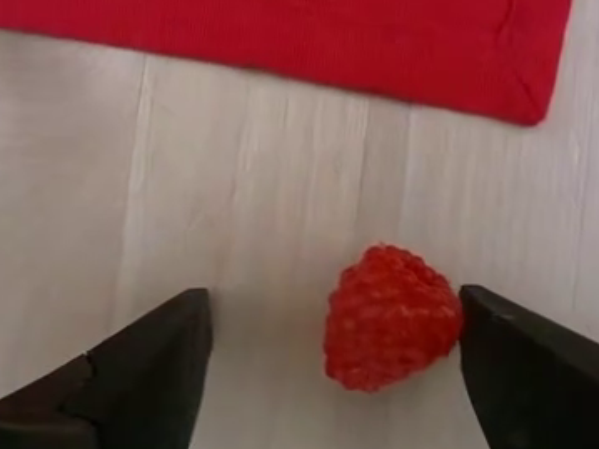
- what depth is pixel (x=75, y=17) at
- 99 millimetres
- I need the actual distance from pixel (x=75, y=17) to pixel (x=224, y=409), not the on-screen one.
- 79 millimetres
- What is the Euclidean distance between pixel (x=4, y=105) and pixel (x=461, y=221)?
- 90 millimetres
